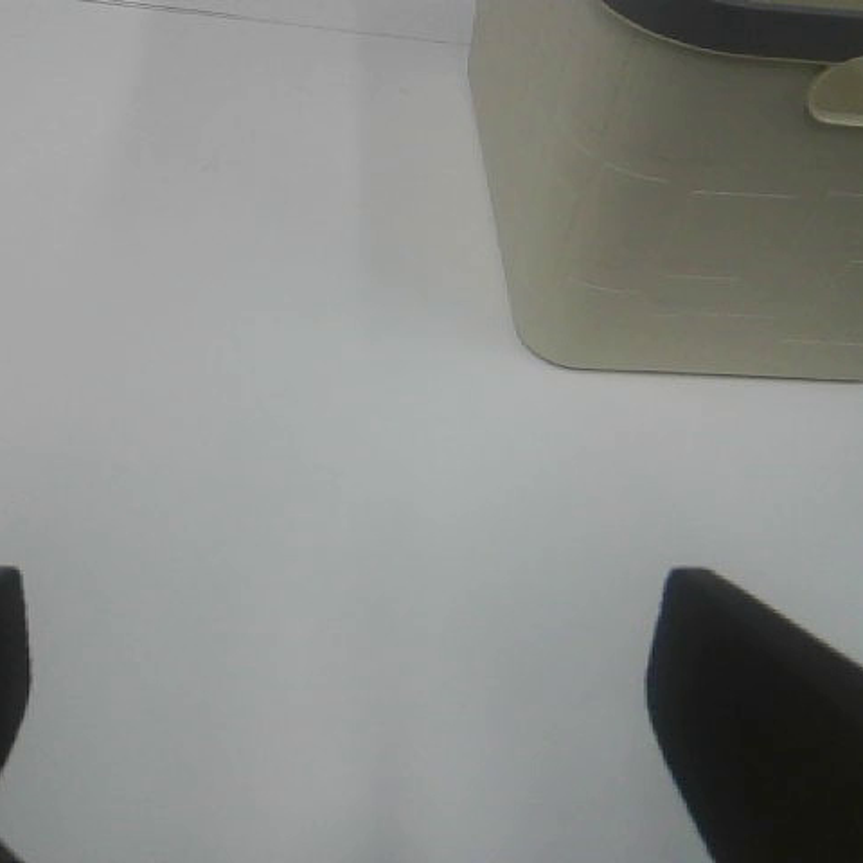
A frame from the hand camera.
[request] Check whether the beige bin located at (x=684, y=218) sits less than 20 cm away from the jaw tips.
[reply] No
